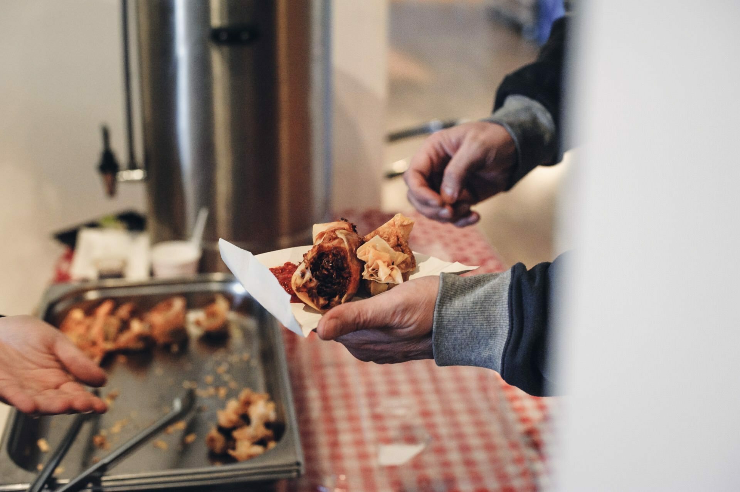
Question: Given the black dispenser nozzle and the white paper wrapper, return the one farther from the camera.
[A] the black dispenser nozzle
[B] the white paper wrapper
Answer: [A]

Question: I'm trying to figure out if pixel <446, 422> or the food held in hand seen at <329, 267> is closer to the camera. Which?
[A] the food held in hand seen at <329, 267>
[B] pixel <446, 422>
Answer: [A]

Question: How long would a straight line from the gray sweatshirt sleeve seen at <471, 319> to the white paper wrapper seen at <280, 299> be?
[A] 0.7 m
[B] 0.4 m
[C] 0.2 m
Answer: [C]

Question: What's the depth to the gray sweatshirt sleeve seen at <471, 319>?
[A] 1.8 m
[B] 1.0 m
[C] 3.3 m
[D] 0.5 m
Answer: [B]

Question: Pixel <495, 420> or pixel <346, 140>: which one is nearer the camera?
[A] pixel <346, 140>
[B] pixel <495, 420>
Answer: [B]

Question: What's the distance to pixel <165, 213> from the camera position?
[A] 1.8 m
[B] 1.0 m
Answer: [A]

